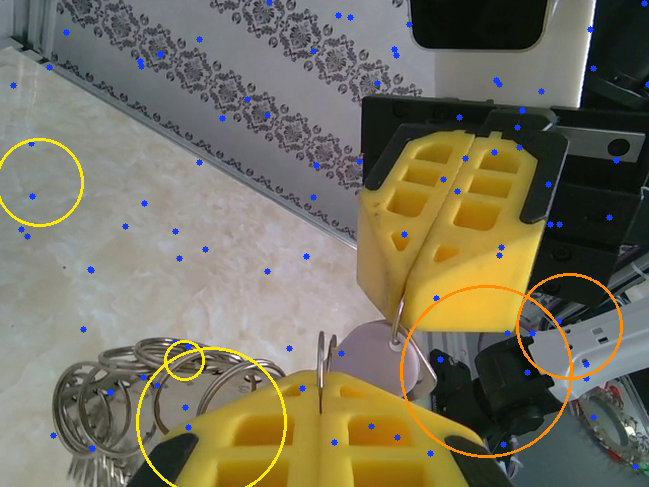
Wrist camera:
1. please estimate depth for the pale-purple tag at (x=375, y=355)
Roughly 0.107 meters.
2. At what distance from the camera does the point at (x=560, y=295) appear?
The depth is 0.152 meters.
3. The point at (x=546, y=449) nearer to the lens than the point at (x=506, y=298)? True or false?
false
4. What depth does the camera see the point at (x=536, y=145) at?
Roughly 0.117 meters.
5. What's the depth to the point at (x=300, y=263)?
That's 0.563 meters.
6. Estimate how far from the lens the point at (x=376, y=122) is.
Somewhere near 0.161 meters.
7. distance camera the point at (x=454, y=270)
Approximately 0.095 meters.
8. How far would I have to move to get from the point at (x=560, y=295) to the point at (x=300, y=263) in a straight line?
I get 0.428 meters.
